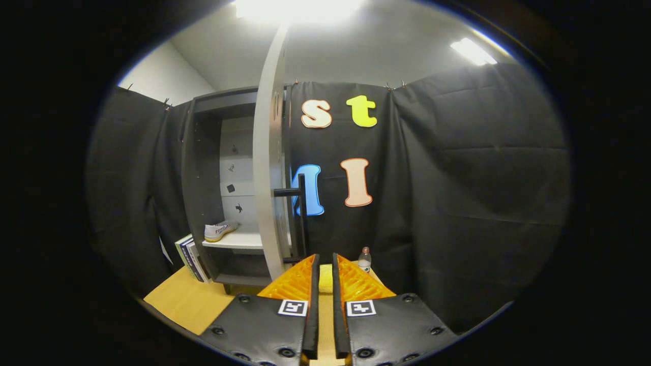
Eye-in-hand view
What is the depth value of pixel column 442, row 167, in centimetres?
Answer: 63.3
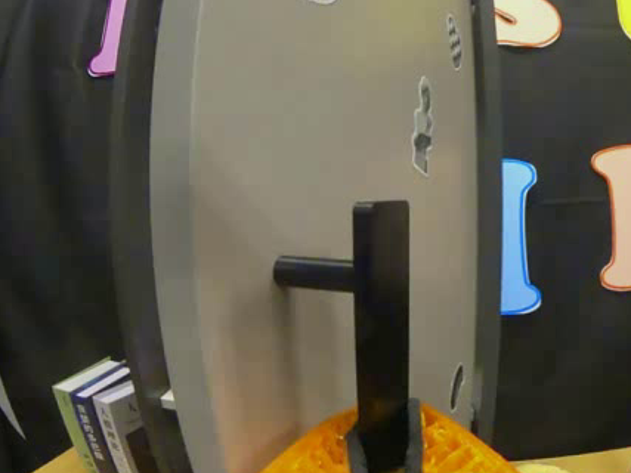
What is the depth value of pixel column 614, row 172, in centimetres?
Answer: 66.1
